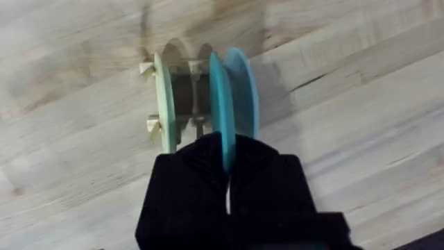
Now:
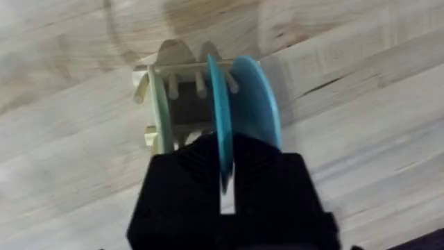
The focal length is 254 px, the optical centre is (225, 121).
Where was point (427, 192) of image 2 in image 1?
[424, 187]
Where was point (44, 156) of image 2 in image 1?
[65, 147]
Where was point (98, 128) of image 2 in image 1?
[113, 122]
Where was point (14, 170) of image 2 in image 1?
[39, 160]
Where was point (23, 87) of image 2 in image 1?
[52, 85]
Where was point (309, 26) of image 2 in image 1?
[293, 29]
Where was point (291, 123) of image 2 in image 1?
[284, 117]
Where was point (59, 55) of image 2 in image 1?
[83, 58]
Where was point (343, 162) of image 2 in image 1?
[336, 156]
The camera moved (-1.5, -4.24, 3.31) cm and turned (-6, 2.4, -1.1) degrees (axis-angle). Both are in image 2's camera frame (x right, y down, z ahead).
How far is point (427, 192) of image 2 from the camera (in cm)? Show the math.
In image 1: (424, 187)
Lens distortion: small
With the camera's turn undone = (424, 187) rotated by (6, -2.4, 1.1) degrees = (402, 161)
Parallax in y = 161 - 192 = -31 px
Pixels from centre = 161 - 121 = 40 px
Depth = (focal length * move down - pixels from centre * move ahead) / parallax = (254 * (-4.24) - 40 * 3.31) / (-31) = (-1076.96 - 132.4) / (-31) = -1209.36 / (-31) = 39.0 cm
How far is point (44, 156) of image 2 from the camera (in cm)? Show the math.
In image 1: (65, 147)
Lens distortion: small
With the camera's turn undone = (65, 147) rotated by (6, -2.4, 1.1) degrees = (50, 117)
Parallax in y = 117 - 156 = -39 px
Pixels from centre = 117 - 121 = -4 px
Depth = (focal length * move down - pixels from centre * move ahead) / parallax = (254 * (-4.24) - (-4) * 3.31) / (-39) = (-1076.96 - (-13.24)) / (-39) = -1063.72 / (-39) = 27.3 cm
